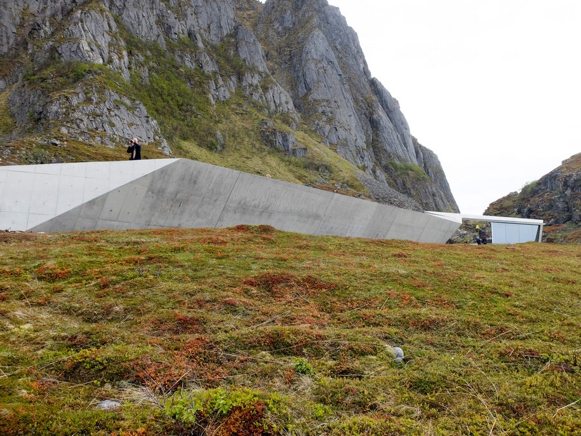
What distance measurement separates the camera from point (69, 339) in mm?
5621

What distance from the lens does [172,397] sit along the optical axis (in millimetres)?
4133

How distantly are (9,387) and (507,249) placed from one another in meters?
26.3

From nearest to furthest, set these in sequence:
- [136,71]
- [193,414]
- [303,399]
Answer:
1. [193,414]
2. [303,399]
3. [136,71]

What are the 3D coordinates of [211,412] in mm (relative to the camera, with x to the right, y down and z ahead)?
(-985, 2408, 3936)

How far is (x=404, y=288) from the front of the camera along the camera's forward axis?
1057 centimetres

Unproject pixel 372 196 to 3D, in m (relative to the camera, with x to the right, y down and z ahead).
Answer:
(15.62, -4.06, 60.47)

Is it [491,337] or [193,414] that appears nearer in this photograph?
[193,414]

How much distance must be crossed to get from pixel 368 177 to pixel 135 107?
51129 mm

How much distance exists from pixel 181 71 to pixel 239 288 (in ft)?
242

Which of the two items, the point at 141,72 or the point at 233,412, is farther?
the point at 141,72

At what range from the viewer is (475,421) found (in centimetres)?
423

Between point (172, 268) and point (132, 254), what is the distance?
222 centimetres

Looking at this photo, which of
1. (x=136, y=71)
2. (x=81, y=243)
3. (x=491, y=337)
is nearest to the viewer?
(x=491, y=337)

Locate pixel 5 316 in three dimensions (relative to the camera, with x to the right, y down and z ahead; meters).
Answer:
(-5.62, 1.93, 6.25)

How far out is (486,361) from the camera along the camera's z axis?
593 centimetres

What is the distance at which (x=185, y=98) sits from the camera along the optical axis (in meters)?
66.4

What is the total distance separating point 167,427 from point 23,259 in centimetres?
906

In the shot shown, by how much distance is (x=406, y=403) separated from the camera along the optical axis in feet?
15.3

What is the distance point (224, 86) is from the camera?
7775 centimetres

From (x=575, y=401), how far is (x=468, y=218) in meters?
39.7

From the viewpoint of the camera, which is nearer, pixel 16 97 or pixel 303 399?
pixel 303 399

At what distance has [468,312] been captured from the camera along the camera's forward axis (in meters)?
8.62
